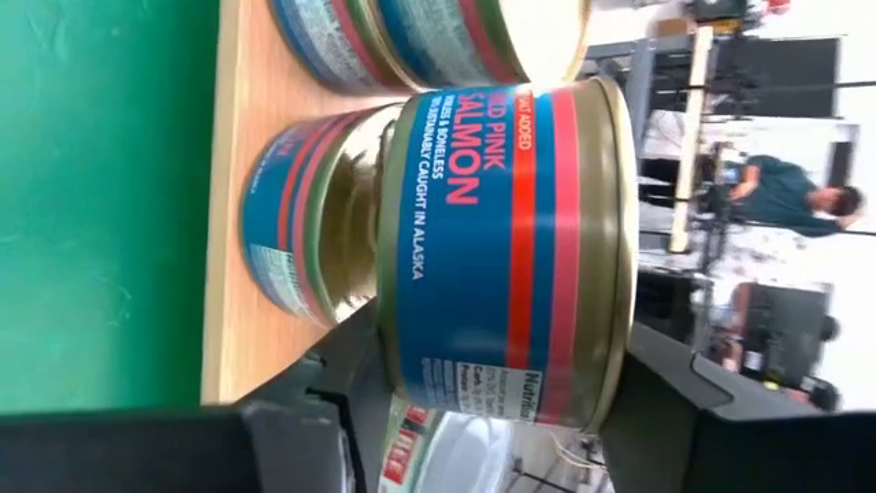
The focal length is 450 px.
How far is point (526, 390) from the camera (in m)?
0.083
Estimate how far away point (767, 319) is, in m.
2.526
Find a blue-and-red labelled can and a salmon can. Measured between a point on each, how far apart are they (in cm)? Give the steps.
Blue-and-red labelled can: at (509, 238), depth ~ 7.5 cm
Salmon can: at (467, 43), depth ~ 12.6 cm
Difference in the image plane ~ 5.7 cm
Depth difference = 12.6 - 7.5 = 5.1 cm
Distance = sqrt(difference in the image plane**2 + depth difference**2) = sqrt(5.7**2 + 5.1**2) = 7.6 cm
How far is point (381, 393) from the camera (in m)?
0.085
